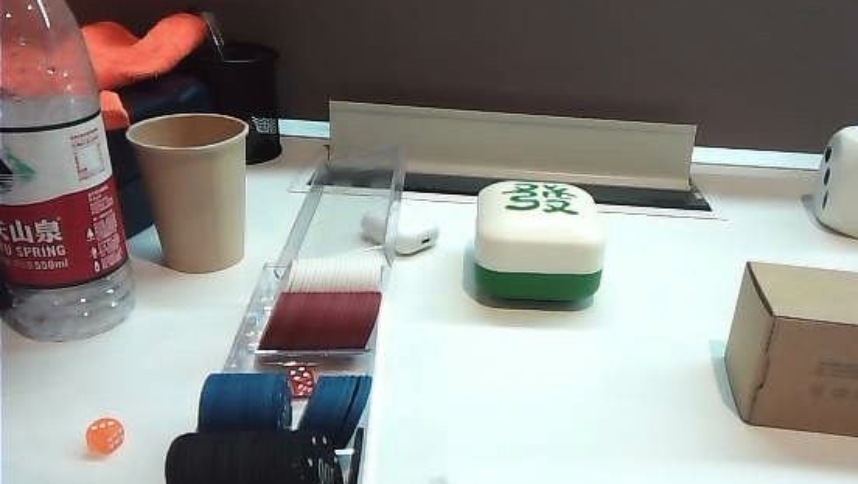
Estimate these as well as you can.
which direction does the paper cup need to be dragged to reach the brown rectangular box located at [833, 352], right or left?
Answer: Right.
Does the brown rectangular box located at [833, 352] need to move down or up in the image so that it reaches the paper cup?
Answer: Up.
